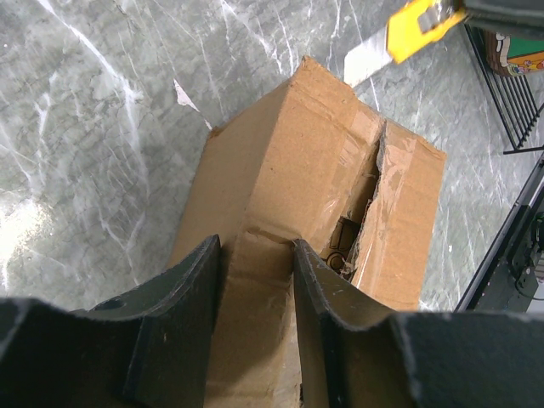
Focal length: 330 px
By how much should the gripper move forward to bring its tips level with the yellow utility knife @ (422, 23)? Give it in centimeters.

Looking down the gripper's axis, the fingertips are behind the yellow utility knife @ (422, 23) by 9.6 cm.

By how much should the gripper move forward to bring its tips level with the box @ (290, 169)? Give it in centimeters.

Looking down the gripper's axis, the fingertips are behind the box @ (290, 169) by 2.3 cm.

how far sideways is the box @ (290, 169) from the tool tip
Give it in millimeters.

To line the gripper up with the box @ (290, 169), it needs to move 14 mm right.

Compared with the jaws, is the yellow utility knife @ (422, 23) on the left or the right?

To bring the tool in line with the yellow utility knife @ (422, 23), nudge it right.

